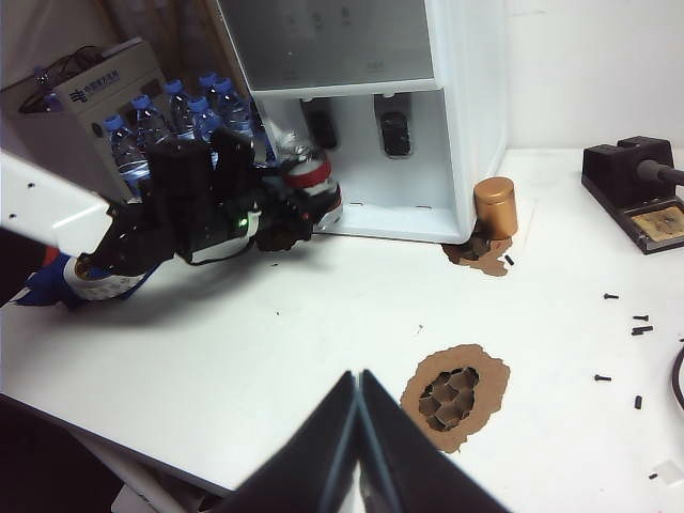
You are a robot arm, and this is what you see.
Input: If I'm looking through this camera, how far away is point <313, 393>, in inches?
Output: About 19.6 inches.
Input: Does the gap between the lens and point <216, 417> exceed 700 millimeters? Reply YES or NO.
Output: NO.
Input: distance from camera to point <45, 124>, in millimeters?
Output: About 1830 millimeters.
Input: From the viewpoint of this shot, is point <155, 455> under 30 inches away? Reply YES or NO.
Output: YES.
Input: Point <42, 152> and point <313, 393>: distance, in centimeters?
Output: About 194.3 centimeters.
